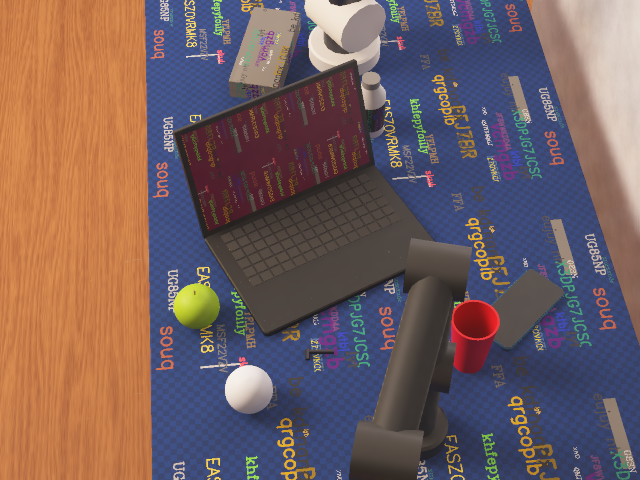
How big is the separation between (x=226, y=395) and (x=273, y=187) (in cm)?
37.5

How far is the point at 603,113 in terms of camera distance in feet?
6.59

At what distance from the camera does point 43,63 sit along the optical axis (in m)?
3.11

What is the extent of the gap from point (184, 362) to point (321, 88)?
1.535 ft

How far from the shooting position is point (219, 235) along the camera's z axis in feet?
5.82

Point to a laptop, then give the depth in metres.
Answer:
[296,199], 1.818 metres

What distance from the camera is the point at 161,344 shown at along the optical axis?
166.5cm

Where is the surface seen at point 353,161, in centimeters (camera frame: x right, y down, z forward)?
(5.4, -12.7, 183.9)

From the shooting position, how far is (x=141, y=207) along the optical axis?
2.79 m

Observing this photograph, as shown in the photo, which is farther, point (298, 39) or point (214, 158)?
point (298, 39)

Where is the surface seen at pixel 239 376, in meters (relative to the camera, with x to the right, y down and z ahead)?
(-0.110, 0.187, 1.556)

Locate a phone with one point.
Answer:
(524, 307)

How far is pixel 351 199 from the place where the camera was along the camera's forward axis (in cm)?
181.7

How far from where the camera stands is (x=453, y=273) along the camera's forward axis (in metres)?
1.26

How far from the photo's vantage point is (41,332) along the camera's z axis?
2568 millimetres

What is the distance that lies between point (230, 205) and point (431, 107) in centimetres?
42.1

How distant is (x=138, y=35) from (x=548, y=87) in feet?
5.00

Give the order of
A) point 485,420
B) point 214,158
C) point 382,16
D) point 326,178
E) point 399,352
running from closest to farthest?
point 399,352 < point 485,420 < point 214,158 < point 326,178 < point 382,16

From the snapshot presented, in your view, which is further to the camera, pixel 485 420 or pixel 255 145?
pixel 255 145
